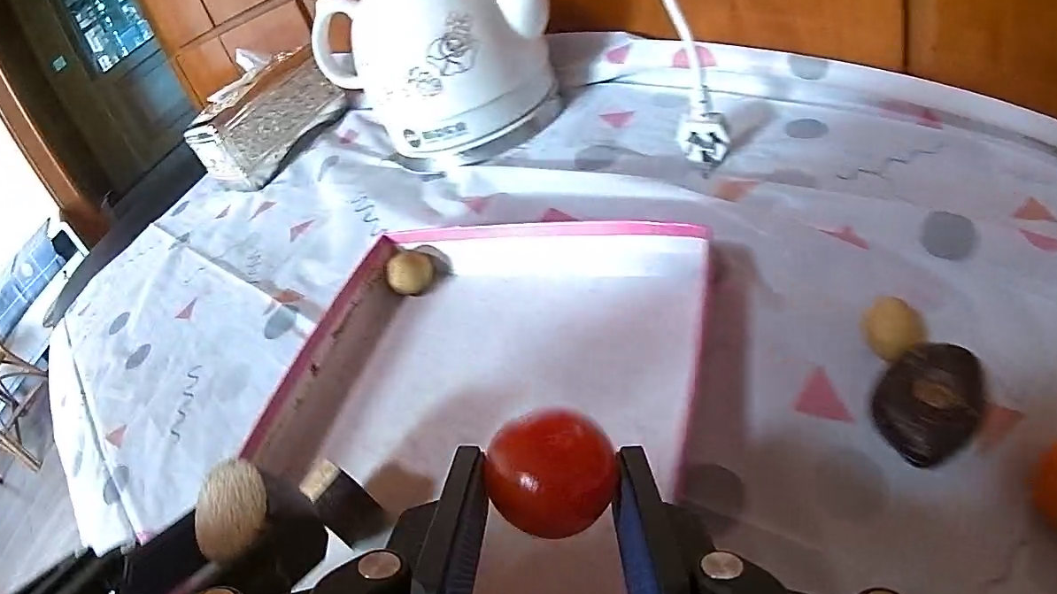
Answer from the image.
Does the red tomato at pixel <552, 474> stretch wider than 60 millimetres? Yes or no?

no

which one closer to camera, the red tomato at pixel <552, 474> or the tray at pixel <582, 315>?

red tomato

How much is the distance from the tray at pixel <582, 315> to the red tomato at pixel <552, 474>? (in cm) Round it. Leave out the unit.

16

